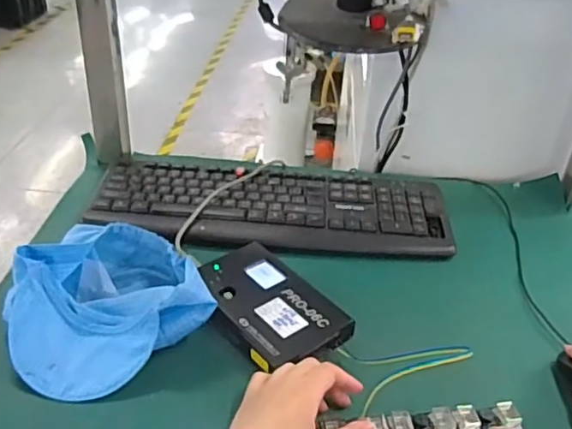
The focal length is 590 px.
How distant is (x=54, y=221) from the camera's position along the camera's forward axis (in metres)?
0.731

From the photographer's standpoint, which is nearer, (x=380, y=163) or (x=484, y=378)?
(x=484, y=378)

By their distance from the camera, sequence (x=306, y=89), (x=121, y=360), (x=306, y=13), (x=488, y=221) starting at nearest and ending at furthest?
(x=121, y=360) → (x=306, y=13) → (x=488, y=221) → (x=306, y=89)

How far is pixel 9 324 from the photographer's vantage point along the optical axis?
0.521 meters

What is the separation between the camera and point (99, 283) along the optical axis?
0.591 m

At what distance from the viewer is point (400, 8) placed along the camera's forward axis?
2.194ft

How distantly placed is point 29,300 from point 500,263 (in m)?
0.512

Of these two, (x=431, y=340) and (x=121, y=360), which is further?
(x=431, y=340)

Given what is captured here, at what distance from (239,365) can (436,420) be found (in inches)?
7.04

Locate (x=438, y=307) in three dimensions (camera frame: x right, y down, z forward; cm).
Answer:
(16.0, 9.8, 63.1)

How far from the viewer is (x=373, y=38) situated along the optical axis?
614mm

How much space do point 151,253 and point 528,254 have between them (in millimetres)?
439

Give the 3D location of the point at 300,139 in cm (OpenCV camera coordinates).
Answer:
(4.8, -26.2, 204.6)

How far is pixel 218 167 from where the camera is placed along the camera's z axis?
2.566 ft

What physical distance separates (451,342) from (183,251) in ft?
0.971

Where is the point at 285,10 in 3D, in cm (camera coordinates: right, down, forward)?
(-0.1, -22.7, 65.2)

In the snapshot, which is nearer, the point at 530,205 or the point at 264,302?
the point at 264,302

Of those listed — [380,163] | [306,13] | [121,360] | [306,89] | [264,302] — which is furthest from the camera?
[306,89]

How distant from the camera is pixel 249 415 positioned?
0.467 meters

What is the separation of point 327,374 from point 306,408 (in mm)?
41

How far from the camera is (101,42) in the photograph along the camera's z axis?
710 mm

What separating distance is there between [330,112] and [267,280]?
150.5cm

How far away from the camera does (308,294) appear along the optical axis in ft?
1.971
